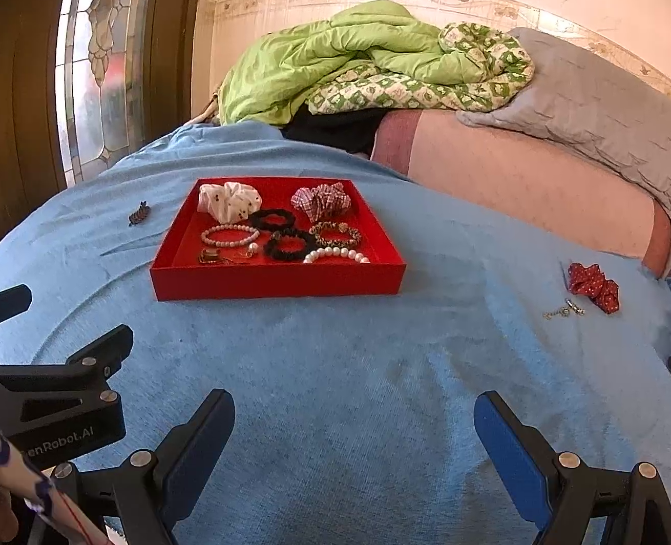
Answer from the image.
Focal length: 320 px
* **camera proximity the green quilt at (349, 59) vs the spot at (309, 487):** The spot at (309, 487).
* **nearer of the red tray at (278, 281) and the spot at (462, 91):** The red tray at (278, 281).
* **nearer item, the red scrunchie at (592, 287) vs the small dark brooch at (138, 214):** The red scrunchie.
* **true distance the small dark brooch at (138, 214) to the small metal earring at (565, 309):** 0.586m.
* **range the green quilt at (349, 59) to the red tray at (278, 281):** 0.730m.
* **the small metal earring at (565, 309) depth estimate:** 0.318m.
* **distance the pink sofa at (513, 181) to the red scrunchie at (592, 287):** 0.340m.
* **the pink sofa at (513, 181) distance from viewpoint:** 0.583m.
